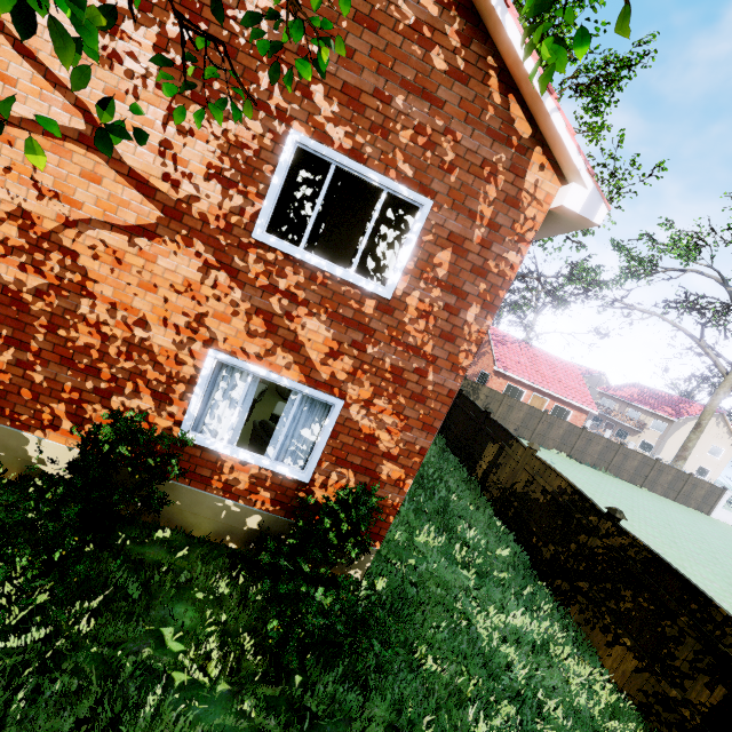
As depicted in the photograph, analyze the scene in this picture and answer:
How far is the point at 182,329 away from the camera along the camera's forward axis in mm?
4969

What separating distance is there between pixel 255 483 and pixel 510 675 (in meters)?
4.94

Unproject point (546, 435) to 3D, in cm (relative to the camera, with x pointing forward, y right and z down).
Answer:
(2591, 1275, 490)

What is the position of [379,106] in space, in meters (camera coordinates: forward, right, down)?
(4.59, 0.17, -3.25)

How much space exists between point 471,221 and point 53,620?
6.60 meters

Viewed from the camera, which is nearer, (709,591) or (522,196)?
(522,196)

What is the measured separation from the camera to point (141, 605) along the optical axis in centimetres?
432

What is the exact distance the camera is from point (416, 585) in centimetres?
653

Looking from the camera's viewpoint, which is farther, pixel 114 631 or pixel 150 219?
pixel 150 219

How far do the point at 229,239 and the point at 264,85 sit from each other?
73.8 inches

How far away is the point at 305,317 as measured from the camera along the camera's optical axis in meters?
5.07

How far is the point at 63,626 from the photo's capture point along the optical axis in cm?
367

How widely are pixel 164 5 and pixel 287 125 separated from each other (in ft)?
5.88

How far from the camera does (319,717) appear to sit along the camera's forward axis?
13.2ft

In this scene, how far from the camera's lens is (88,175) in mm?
4488

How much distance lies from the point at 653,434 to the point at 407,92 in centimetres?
5609

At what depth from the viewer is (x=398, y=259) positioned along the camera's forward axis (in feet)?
16.5

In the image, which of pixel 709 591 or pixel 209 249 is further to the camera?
pixel 709 591

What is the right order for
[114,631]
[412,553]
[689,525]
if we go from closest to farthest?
[114,631] → [412,553] → [689,525]

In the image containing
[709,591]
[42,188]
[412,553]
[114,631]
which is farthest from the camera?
[709,591]

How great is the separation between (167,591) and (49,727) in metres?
1.45

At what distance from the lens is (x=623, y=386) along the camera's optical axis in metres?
56.3

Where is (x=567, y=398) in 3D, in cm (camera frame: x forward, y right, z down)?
(3212, 1772, 286)
